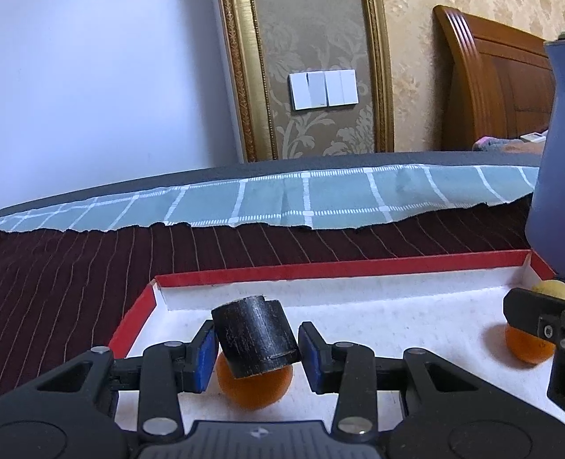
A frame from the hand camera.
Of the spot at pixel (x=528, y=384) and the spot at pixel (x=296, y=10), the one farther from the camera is the spot at pixel (x=296, y=10).
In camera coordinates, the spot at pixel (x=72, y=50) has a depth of 62.6 centimeters.
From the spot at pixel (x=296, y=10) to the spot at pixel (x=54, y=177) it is 75.4 centimeters.
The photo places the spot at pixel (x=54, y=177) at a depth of 74.5 centimeters.
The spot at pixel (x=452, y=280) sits 23.7 centimeters from the camera.
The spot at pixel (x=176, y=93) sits 75.6 centimeters from the camera.
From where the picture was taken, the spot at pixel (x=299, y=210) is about 39.9 centimeters away.
